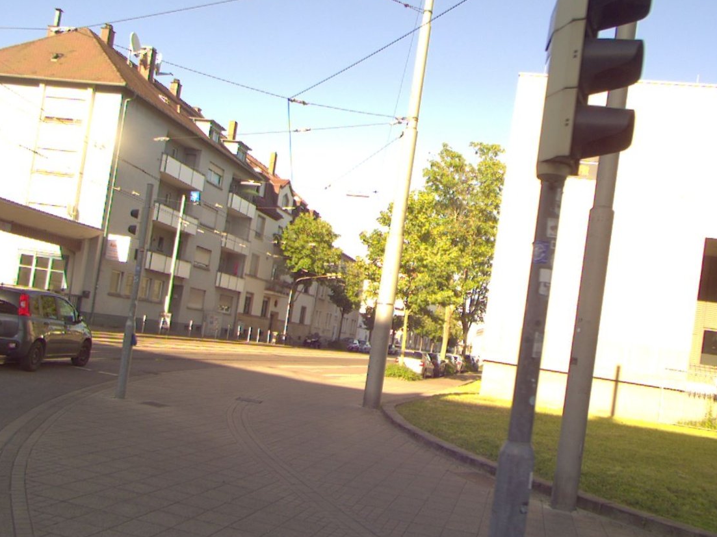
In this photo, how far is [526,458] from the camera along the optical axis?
30.1ft

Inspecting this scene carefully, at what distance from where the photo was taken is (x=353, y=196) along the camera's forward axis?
3514 cm

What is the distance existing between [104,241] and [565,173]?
3606 centimetres

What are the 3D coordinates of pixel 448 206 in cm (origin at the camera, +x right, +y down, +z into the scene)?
(633, -409, 4486)

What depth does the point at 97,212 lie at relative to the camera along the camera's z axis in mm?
35533

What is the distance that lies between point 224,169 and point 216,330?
1173 centimetres

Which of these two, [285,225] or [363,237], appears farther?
[285,225]

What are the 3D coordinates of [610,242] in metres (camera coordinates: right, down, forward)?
(2.76, -0.27, 6.91)

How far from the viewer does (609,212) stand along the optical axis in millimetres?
6917

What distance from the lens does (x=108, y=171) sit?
1405 inches

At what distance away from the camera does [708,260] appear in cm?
2554

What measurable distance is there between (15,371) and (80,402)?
119 inches

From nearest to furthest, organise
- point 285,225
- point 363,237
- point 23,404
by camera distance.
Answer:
1. point 23,404
2. point 363,237
3. point 285,225

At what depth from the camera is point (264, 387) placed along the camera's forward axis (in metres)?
16.2

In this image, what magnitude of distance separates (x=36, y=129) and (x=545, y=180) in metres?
39.4

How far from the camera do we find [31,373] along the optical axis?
12157 millimetres

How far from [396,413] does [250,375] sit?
7.38 meters

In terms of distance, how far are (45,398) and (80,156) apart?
29.3 meters

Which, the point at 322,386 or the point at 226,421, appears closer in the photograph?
the point at 226,421

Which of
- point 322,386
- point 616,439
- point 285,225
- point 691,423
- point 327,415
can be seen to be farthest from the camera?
point 285,225

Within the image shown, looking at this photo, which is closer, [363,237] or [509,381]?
[509,381]

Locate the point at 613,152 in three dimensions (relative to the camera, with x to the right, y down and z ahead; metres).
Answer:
(1.07, -0.46, 2.67)

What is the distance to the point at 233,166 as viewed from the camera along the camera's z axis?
1917 inches
